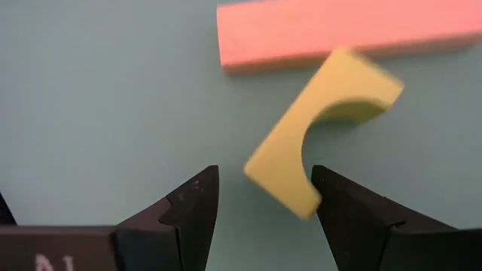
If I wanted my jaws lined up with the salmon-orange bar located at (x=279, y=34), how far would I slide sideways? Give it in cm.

0.5 centimetres to the right

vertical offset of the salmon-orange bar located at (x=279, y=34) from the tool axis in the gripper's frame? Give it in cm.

6.2 centimetres up

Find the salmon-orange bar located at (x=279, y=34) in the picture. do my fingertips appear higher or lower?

lower

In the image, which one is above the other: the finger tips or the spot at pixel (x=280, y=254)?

the finger tips

